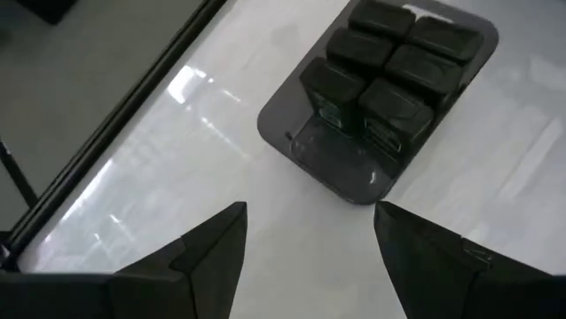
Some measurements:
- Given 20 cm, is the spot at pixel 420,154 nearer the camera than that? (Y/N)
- N
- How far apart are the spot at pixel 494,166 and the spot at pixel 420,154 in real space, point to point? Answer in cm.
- 7.0 cm
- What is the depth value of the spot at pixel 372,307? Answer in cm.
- 28.1 cm
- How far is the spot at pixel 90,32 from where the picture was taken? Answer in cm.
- 176.2 cm
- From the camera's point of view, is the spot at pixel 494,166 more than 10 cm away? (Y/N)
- Y
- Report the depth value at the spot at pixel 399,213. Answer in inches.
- 3.6 in
